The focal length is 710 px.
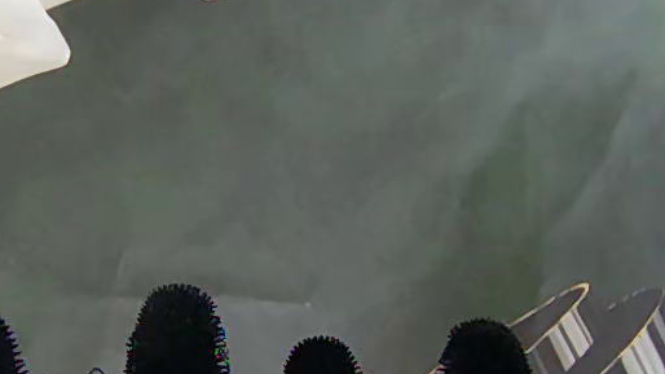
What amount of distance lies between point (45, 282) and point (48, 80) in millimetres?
154

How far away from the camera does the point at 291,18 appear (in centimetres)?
64.8

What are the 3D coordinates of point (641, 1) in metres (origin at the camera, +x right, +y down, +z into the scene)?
(0.364, -0.218, 0.846)

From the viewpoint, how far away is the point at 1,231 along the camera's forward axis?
521 millimetres

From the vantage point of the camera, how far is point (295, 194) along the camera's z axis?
65.8 cm

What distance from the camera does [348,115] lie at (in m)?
0.68

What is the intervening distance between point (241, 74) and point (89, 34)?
13.2 cm

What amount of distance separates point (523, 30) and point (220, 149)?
36.9cm

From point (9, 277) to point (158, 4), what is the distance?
0.24m

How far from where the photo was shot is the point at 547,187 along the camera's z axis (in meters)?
0.80

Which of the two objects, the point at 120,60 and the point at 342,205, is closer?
the point at 120,60

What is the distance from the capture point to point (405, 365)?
28.26 inches

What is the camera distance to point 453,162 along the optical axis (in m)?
0.74

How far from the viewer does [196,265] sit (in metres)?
0.60

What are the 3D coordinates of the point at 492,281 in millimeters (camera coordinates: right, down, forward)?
(172, 103, 765)

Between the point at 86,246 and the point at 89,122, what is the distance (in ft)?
0.32

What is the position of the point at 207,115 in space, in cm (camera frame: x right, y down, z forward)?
(-10.7, -6.0, 60.6)

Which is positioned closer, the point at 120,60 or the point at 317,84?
the point at 120,60

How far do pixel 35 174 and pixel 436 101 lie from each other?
39.2 centimetres

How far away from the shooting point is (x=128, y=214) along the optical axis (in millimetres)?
569
